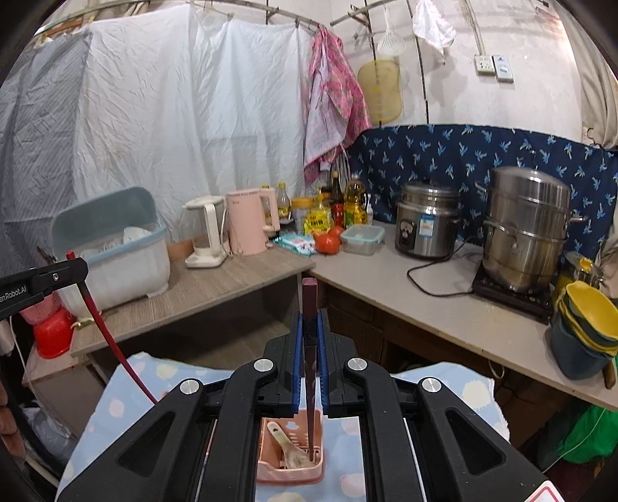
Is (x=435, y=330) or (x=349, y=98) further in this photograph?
(x=349, y=98)

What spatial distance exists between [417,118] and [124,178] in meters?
1.309

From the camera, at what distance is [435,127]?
0.824m

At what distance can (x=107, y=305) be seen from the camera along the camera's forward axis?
1.614 feet

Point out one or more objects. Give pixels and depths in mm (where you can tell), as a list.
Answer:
- dark maroon chopstick [309, 294]: 106 mm
- steel steamer pot [525, 228]
- rice cooker [425, 220]: 741 mm
- blue patterned cloth [128, 398]: 316 mm
- wooden spoon [288, 444]

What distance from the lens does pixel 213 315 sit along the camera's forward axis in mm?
1069

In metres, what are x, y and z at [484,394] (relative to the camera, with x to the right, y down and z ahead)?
(0.305, 0.235, 0.286)

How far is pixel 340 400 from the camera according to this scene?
64 mm

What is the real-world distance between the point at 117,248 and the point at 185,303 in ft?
0.784

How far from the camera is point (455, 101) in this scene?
0.777 metres

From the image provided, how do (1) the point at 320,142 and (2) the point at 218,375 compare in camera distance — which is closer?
(2) the point at 218,375

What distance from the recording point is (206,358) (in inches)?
32.06

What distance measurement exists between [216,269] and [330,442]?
633mm

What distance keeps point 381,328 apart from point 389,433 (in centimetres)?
79.3

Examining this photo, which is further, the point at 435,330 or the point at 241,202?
the point at 241,202

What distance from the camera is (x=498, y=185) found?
0.467 metres

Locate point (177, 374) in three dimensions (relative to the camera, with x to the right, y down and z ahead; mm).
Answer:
(-267, 232, 388)

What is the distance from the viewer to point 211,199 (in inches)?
29.80
